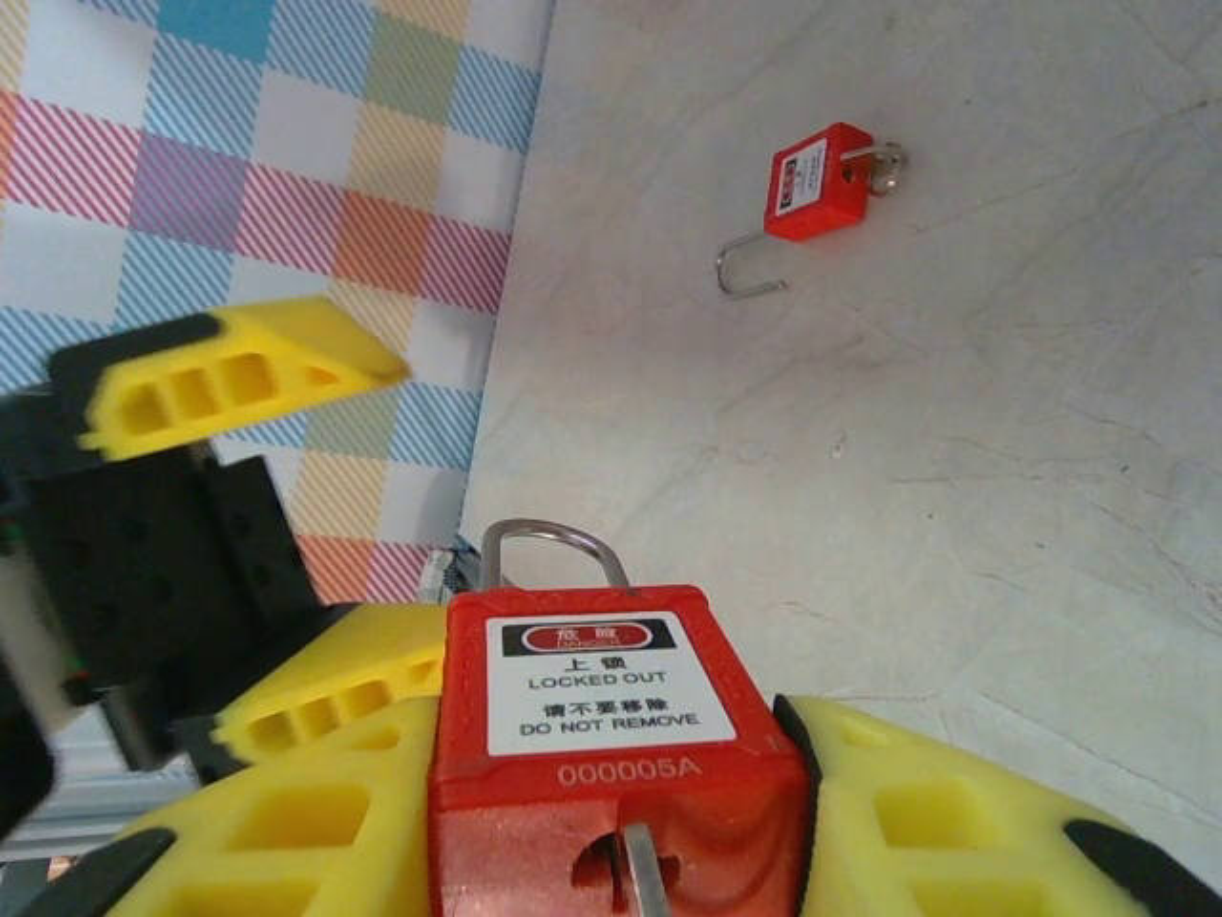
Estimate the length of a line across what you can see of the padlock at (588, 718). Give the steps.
Actual span ≈ 3.7 cm
Opposite edges: (440, 718), (774, 718)
Apparent span = 774 - 440 = 334 px
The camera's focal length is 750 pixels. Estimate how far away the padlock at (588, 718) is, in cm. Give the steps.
Depth = focal length × actual span / apparent span = 750 × 3.7 / 334 = 8.3 cm
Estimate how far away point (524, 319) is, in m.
0.693
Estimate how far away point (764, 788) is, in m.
0.075
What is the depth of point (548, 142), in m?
0.701
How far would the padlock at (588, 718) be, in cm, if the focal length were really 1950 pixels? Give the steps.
Depth = focal length × actual span / apparent span = 1950 × 3.7 / 334 = 21.6 cm
